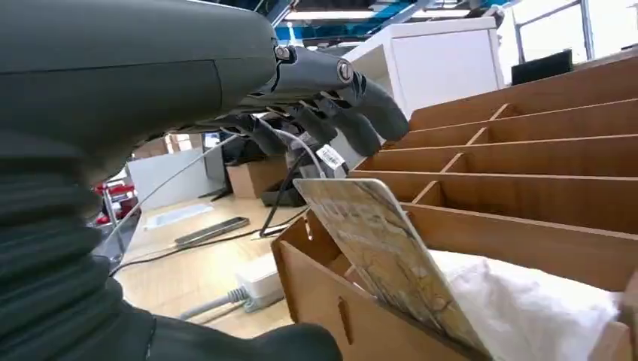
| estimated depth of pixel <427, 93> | 432 mm |
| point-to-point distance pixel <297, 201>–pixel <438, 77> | 364 mm |
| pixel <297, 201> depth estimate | 670 mm |
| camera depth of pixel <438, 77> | 434 mm |
